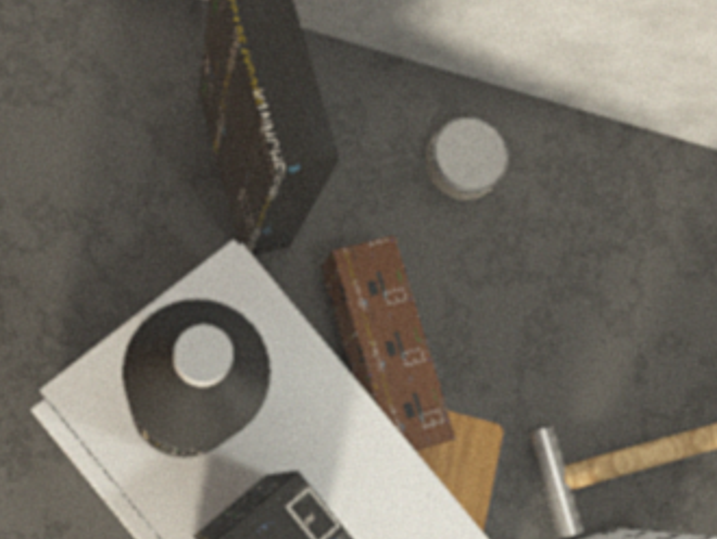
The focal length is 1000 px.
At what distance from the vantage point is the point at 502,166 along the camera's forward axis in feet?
3.549

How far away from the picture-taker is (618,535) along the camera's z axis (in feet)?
3.310

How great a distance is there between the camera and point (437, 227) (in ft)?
3.575

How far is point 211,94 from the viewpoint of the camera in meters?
0.980

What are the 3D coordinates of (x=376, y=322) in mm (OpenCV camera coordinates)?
(18, 52, 979)

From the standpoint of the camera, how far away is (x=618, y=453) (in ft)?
3.463

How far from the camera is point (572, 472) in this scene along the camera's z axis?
3.397 feet

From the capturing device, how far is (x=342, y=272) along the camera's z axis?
98.3 centimetres

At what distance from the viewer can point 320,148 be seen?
0.774 metres

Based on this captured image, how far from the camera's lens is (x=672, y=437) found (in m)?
1.071
